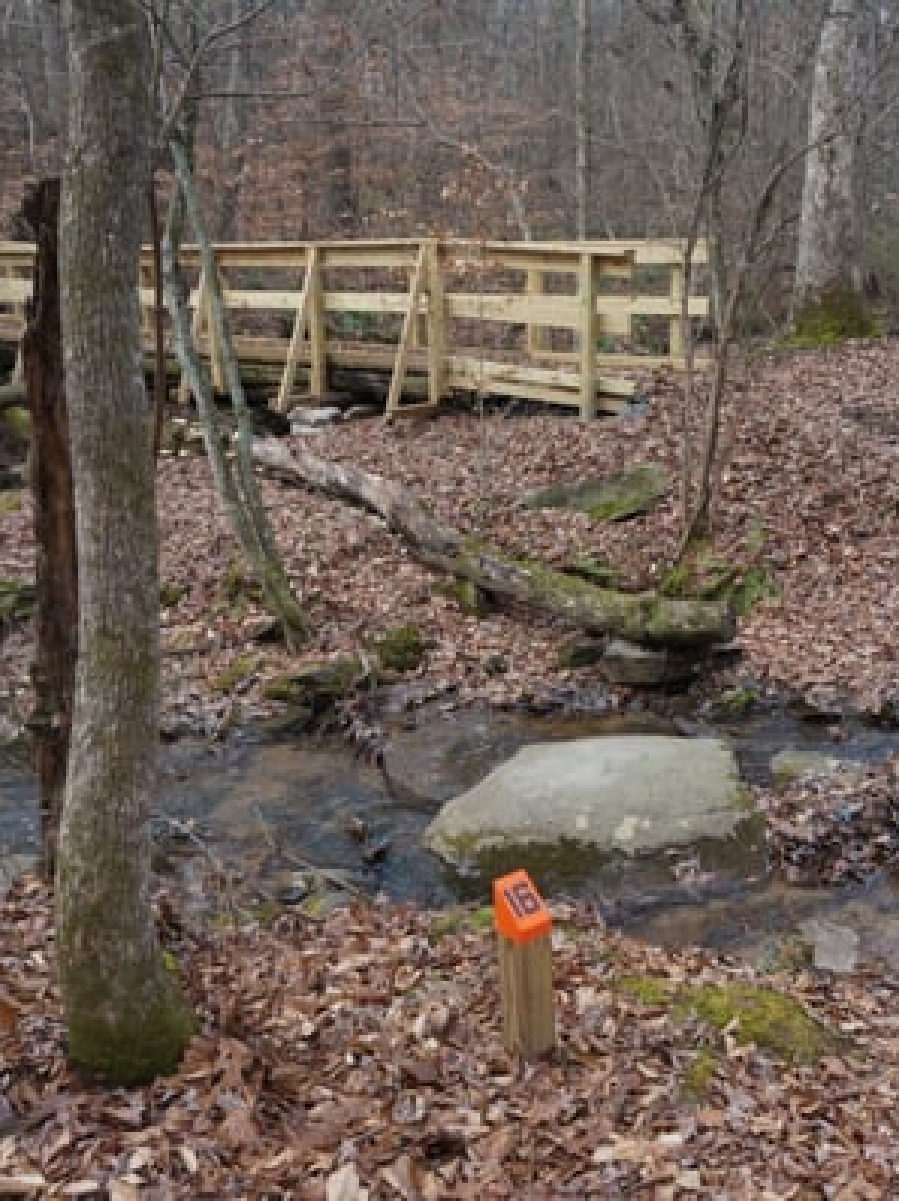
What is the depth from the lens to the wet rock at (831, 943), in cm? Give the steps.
Edge pixels: (802, 940), (860, 940)
Physical size parallel to the image plane: about 26.0 cm
Size in pixels = 860 - 802 = 58 px
Focal length: about 1150 px
Depth = focal length * physical size / size in pixels = 1150 * 26.0 / 58 = 515.5 cm
